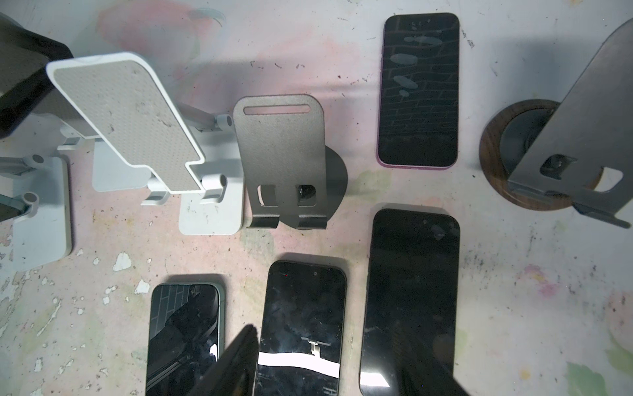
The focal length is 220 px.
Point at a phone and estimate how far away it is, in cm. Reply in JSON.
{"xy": [420, 44], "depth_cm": 21.8}
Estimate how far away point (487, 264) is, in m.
0.190
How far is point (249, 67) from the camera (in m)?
0.249
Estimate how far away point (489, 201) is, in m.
0.197
